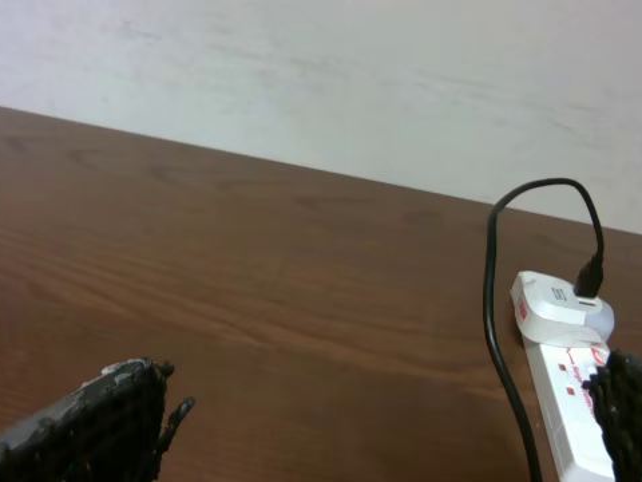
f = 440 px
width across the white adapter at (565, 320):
2.0 inches
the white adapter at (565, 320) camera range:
12.9 inches
